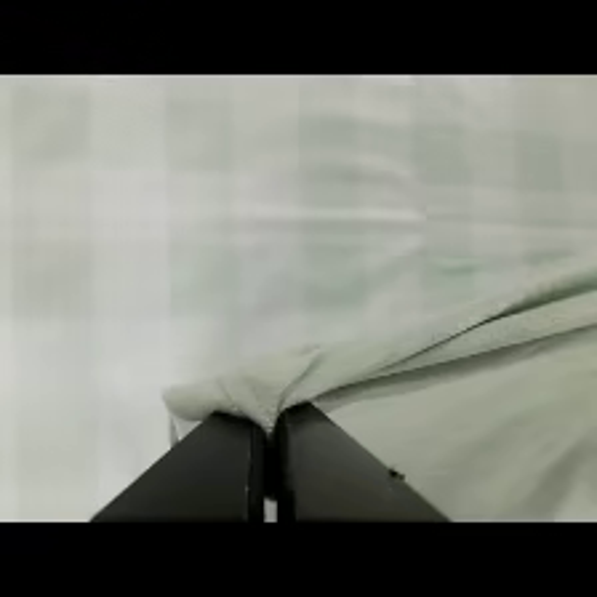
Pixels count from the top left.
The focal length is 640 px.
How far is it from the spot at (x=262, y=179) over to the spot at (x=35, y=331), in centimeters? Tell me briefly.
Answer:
The distance from the spot at (x=262, y=179) to the spot at (x=35, y=331) is 14.7 centimeters.
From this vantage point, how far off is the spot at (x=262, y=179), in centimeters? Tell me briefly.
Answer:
The camera sees the spot at (x=262, y=179) at a depth of 36.2 centimeters.
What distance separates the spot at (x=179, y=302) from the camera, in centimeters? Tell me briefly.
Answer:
The camera sees the spot at (x=179, y=302) at a depth of 34.0 centimeters.
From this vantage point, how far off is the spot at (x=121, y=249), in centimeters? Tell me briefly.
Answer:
The estimated depth of the spot at (x=121, y=249) from the camera is 33.3 centimeters.
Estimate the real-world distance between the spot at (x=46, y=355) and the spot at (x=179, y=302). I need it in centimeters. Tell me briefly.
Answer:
The distance separating the spot at (x=46, y=355) and the spot at (x=179, y=302) is roughly 7.2 centimeters.
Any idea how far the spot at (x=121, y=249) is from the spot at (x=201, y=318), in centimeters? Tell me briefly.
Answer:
The 3D distance between the spot at (x=121, y=249) and the spot at (x=201, y=318) comes to 5.5 centimeters.
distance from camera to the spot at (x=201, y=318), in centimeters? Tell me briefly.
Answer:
Looking through the camera, the spot at (x=201, y=318) is about 34.2 centimeters away.
